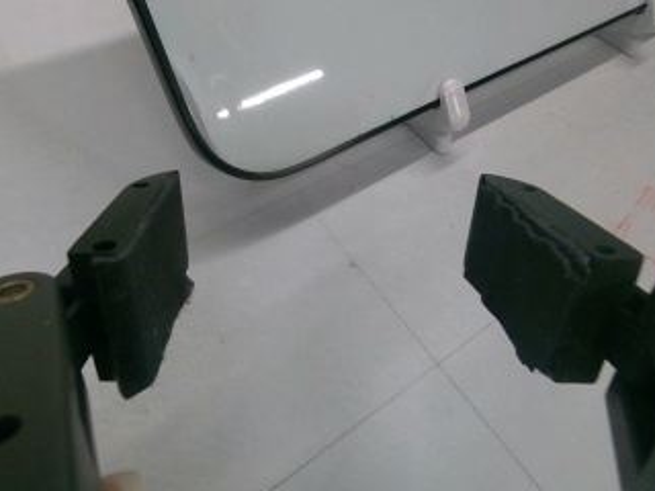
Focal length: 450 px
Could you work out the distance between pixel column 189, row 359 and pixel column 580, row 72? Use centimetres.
27.6 cm.
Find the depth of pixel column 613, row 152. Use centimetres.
24.1 cm.
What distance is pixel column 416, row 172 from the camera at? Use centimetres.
21.4 cm.
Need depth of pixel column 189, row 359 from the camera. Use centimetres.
15.3 cm.
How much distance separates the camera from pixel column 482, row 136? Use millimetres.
234 mm.
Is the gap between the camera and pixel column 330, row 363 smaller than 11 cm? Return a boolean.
False
